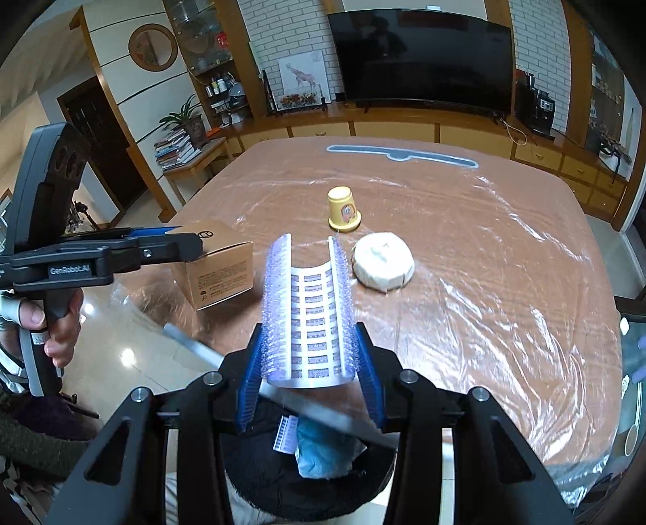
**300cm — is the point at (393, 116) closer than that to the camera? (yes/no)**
Yes

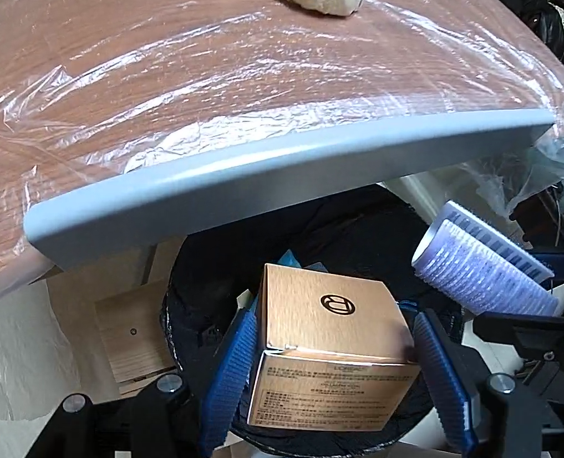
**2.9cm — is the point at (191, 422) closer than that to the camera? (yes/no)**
No

